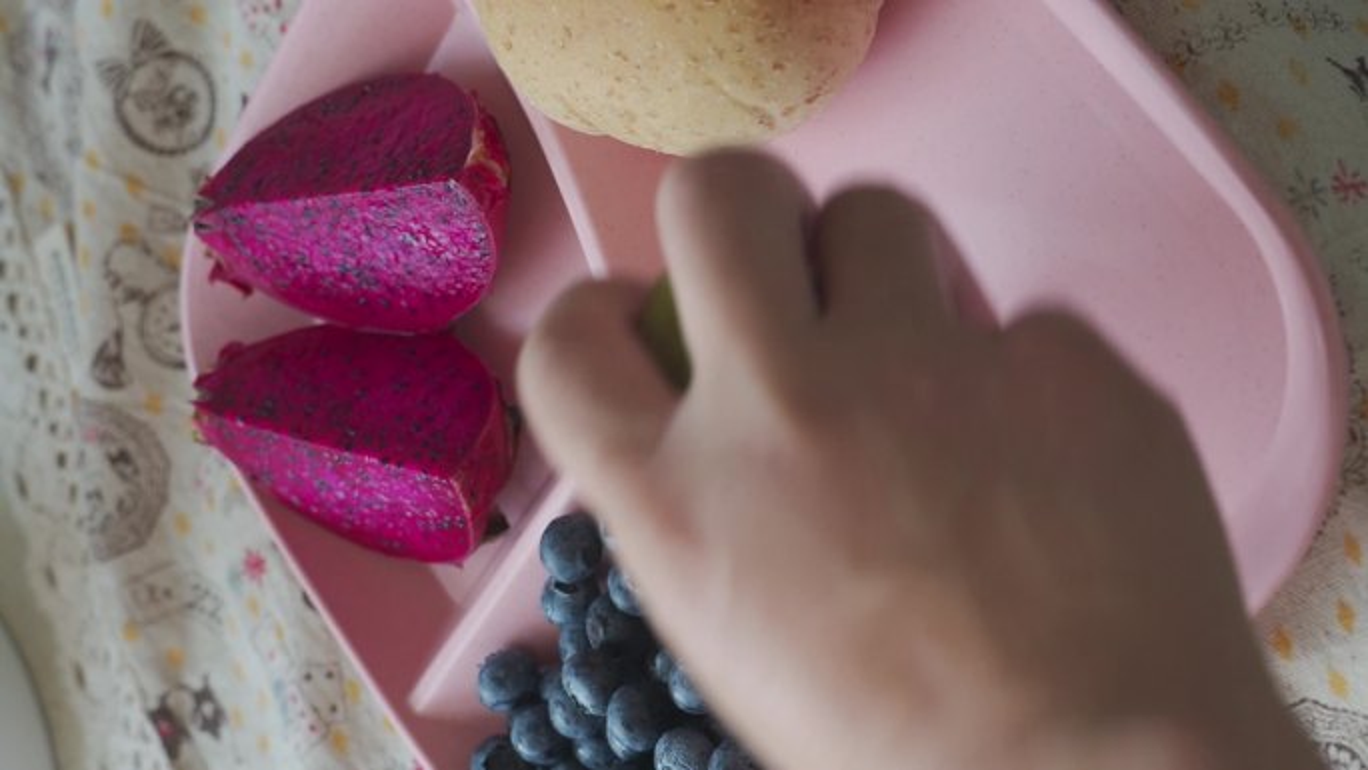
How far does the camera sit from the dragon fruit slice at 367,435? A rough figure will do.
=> 44 cm
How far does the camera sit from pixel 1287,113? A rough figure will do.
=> 33 cm
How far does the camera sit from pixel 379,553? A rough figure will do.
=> 46 cm
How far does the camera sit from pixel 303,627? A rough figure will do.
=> 49 cm
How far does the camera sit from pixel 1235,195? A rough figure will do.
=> 31 cm
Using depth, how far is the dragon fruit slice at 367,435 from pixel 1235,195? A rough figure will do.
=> 21 cm
